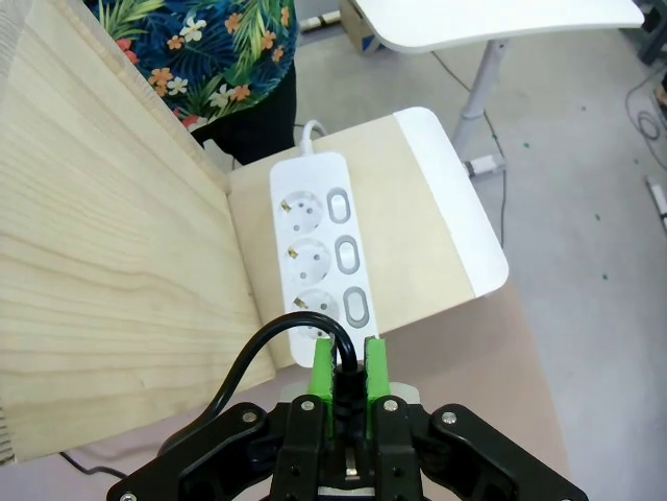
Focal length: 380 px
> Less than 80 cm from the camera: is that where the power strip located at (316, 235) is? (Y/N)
Y
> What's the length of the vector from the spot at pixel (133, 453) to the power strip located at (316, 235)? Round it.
Around 0.34 m, point to point.
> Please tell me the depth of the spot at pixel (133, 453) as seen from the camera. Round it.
The depth is 0.36 m.
